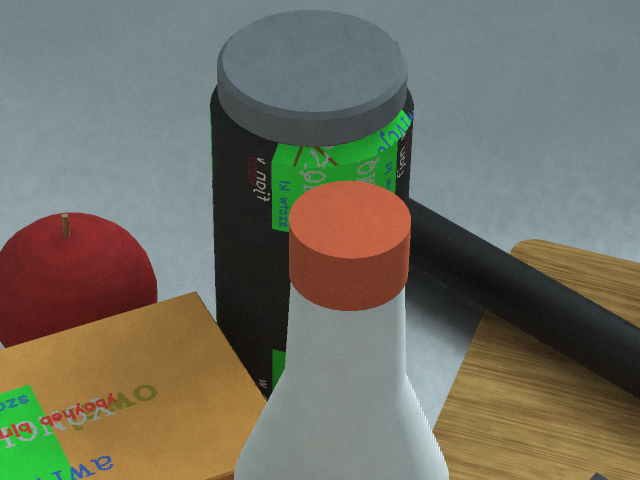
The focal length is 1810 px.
Distance from the surface at 203,237 to the surface at 118,268 (inches)? Digits only. 4.1
In terms of distance to the camera, which is greater: the surface at 278,269 or the surface at 383,217? surface at 278,269
Compute the depth of the surface at 203,237 in camera coordinates. [inches] Digits only. 31.6
Work out how far the surface at 383,217 is from the surface at 6,471. [inches] Digits only. 8.8
Checking: how far is the surface at 6,471 from my camera right now (inches)? Digits only. 24.1
What depth does the camera see the surface at 52,377 at (inches)? Digits only. 25.5
